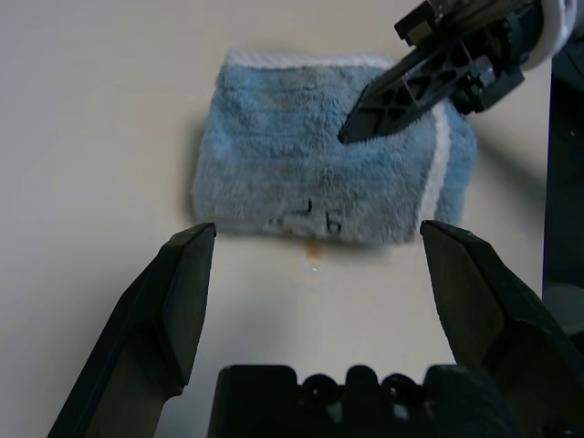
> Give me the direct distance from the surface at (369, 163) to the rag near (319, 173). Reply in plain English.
Best guess: 3.0cm.
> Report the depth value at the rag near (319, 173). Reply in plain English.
Somewhere near 22.0cm.
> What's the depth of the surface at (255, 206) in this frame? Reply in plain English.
The camera is 22.7cm from the surface at (255, 206).
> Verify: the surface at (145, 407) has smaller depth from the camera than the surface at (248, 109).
yes
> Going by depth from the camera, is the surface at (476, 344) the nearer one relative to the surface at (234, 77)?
yes
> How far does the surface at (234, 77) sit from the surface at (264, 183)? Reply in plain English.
They're about 7.1cm apart.
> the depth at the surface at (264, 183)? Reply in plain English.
Maybe 22.5cm.
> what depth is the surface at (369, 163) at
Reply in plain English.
The surface at (369, 163) sits about 21.8cm away.
